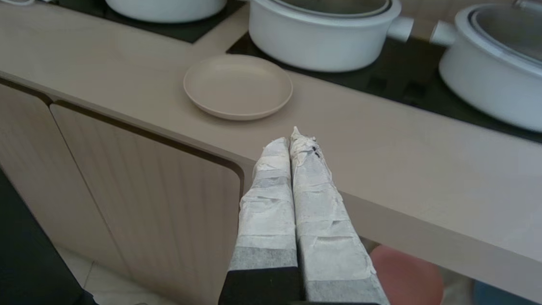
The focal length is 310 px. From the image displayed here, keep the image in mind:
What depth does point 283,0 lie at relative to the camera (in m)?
0.639

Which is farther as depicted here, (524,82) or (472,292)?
(472,292)

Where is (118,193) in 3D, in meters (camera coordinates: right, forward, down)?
(-0.349, 0.704, 0.093)

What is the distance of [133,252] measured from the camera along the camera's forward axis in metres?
0.978

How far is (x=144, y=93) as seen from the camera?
564mm

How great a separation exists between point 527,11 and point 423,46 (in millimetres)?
210

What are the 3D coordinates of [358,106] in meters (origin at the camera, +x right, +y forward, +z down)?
(0.165, 0.594, -0.086)

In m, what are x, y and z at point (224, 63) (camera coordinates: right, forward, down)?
(-0.095, 0.638, -0.180)

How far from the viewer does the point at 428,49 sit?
0.784 meters

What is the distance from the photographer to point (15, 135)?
71.5 cm

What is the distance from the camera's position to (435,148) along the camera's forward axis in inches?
20.98

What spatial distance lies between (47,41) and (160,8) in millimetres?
250

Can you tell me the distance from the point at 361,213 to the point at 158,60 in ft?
1.620

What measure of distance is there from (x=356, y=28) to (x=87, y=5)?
26.30 inches

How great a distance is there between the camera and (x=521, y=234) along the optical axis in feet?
1.395

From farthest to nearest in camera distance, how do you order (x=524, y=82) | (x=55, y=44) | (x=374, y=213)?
(x=55, y=44) → (x=524, y=82) → (x=374, y=213)

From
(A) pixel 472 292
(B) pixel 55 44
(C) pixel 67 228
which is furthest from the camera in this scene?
(C) pixel 67 228

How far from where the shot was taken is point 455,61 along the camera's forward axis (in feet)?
2.109

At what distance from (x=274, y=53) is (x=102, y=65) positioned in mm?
349

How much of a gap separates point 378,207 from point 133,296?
1162mm

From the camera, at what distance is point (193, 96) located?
0.550 metres

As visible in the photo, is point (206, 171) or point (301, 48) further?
point (301, 48)
